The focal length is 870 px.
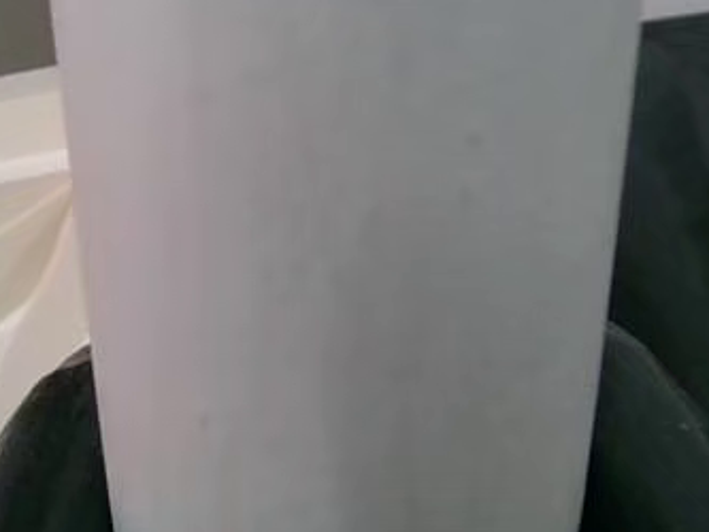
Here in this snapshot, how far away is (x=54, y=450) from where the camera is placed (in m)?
0.06

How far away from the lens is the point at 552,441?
2.34 inches

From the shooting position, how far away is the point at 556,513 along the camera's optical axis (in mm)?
61

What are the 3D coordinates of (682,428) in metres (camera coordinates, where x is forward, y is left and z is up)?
(0.066, -0.023, -0.012)

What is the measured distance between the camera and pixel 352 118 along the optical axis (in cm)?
5.2

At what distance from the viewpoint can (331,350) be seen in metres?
0.05

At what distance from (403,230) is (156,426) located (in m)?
0.02

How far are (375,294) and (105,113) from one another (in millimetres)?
21

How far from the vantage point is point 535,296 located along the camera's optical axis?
0.188 feet

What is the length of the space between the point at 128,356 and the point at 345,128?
0.02 m

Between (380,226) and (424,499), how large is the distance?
0.058 feet

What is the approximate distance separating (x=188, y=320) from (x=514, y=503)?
0.03 m

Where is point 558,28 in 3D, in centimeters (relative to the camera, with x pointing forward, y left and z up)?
(5.5, -1.2, 1.5)

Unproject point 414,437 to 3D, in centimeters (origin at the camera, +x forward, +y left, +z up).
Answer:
(5.5, -0.4, -1.1)

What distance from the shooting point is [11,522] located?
58 mm

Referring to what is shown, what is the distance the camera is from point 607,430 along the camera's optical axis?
0.214ft

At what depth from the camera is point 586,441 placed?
0.208ft

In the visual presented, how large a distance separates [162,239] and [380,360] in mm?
16
